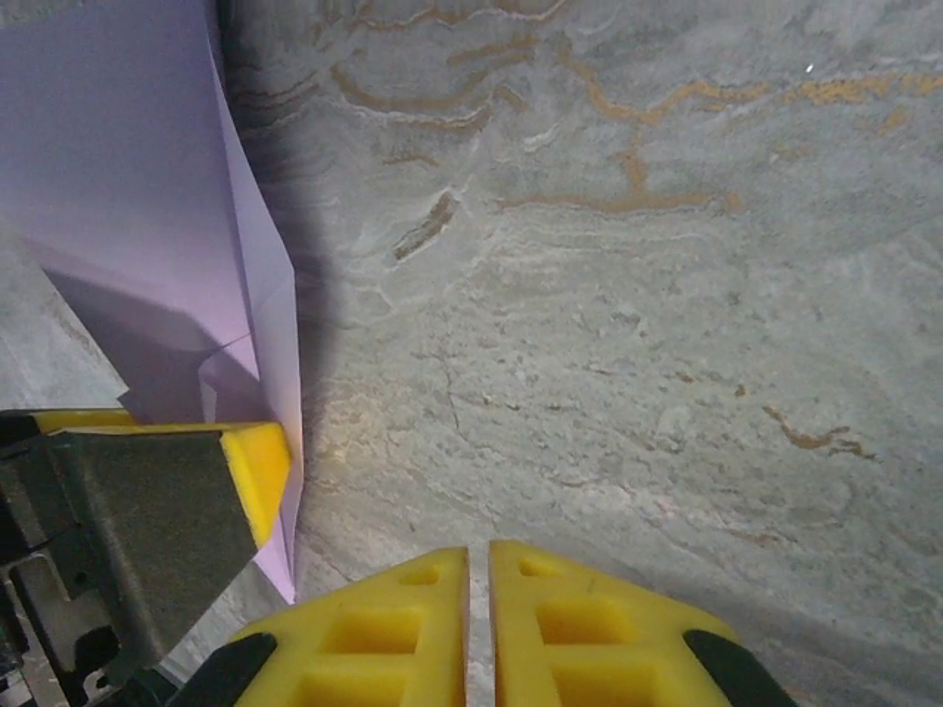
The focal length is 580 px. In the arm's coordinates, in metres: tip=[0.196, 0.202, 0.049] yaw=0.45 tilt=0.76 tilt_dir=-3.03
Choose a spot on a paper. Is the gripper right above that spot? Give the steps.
Paper: pixel (198, 261)
Spot straight below the gripper: (594, 496)
Gap right in the image ≈ -0.137 m
Gap up in the image ≈ 0.047 m
Image right, in the arm's axes = (cos(yaw), sin(yaw)) = (cos(0.45), sin(0.45)) = (0.900, 0.435)
Image up, in the arm's axes = (-sin(yaw), cos(yaw)) = (-0.435, 0.900)
Move = gap right · image right + gap up · image up = -0.137 · (0.900, 0.435) + 0.047 · (-0.435, 0.900) = (-0.144, -0.017) m
New position = tip + move = (0.196, 0.202) + (-0.144, -0.017) = (0.052, 0.185) m
Length of the move = √((-0.144)² + (-0.017)²) = 0.145 m
Lined up (within 0.02 m)? 0.145 ≥ 0.02, so no
